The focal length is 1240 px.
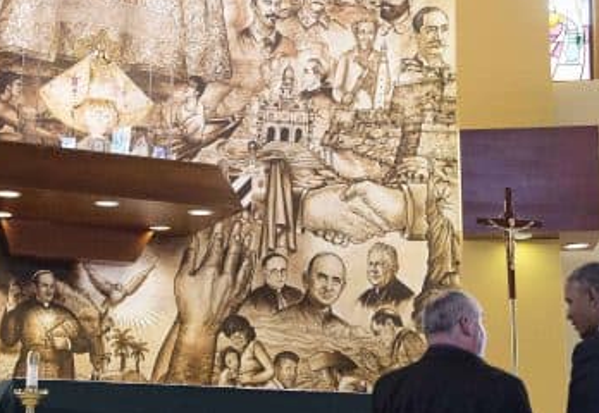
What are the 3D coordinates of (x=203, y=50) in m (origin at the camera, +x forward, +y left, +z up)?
(10.43, 0.81, 1.32)

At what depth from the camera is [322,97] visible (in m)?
10.5

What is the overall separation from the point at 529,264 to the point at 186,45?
3.37 metres

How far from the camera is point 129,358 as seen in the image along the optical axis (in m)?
9.79

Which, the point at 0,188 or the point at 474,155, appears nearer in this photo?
the point at 0,188

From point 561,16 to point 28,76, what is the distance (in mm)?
5623

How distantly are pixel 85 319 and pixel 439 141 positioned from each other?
3.30m

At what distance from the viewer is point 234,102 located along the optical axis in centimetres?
1039

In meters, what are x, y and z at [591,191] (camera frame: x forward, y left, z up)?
(9.96, -2.34, 0.12)

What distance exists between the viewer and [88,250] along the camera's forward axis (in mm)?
9549

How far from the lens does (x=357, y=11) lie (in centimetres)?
1071

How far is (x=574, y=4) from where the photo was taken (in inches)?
495

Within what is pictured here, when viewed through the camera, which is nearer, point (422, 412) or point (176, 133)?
point (422, 412)

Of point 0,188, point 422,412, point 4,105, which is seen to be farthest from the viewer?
point 4,105

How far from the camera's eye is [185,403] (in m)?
5.74

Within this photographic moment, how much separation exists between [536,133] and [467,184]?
70cm

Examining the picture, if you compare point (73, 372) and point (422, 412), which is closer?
point (422, 412)

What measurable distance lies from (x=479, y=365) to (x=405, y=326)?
6.19 metres

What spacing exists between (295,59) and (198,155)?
1192mm

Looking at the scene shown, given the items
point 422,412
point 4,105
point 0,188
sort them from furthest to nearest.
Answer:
point 4,105 > point 0,188 > point 422,412

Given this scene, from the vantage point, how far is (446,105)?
1054cm

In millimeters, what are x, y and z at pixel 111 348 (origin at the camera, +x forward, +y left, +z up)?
(9751, 1482, -1115)

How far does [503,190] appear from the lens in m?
10.1
